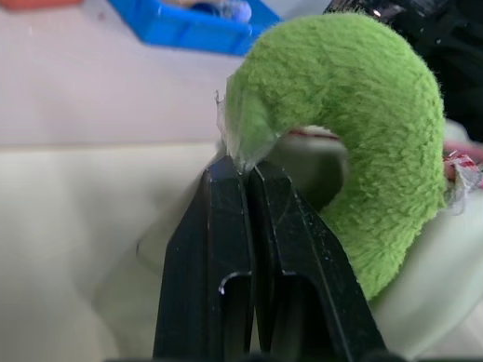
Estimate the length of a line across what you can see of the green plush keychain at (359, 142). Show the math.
Physical size ~ 5.8 cm
Edge pixels: (259, 37), (432, 218)
Apparent size = sqrt((432 - 259)**2 + (218 - 37)**2) = 250 px
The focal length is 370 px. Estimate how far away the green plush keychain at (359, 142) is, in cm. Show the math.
Distance from the camera = focal length * physical size / apparent size = 370 * 5.8 / 250 = 8.6 cm
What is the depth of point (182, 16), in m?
0.45
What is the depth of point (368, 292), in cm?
8.8
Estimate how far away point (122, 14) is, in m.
0.48
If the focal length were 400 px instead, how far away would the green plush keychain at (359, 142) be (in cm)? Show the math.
Distance from the camera = focal length * physical size / apparent size = 400 * 5.8 / 250 = 9.3 cm
